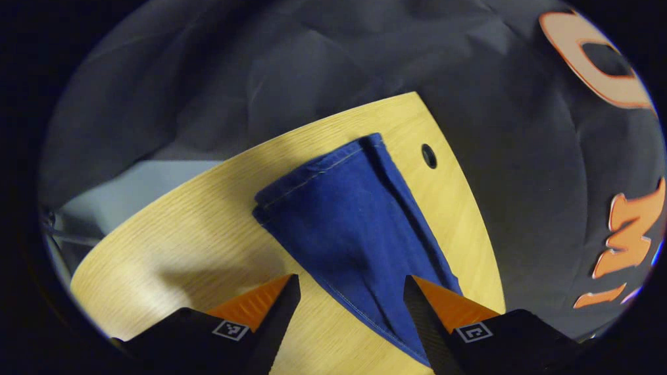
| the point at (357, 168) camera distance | 23 centimetres |
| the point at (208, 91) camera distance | 45 centimetres |
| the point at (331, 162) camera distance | 21 centimetres |
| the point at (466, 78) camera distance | 32 centimetres |
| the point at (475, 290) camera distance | 38 centimetres |
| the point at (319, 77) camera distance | 46 centimetres |
